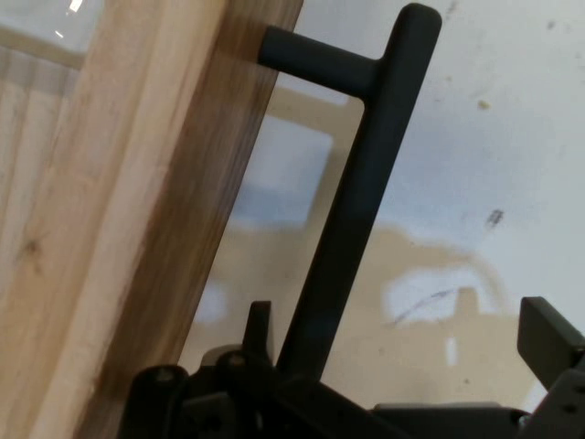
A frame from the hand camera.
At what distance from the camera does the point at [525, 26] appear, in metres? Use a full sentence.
From the viewpoint of this photo, the point at [525, 26] is 0.251 metres away.
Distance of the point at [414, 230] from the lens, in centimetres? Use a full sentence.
The point at [414, 230] has a depth from the camera of 24.7 centimetres.
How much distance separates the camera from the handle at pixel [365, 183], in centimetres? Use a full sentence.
The handle at pixel [365, 183] has a depth from the camera of 16.9 centimetres.
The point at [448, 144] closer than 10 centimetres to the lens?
No.
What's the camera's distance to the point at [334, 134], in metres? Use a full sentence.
The camera is separated from the point at [334, 134] by 0.253 metres.
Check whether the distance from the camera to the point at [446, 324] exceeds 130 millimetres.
Yes.
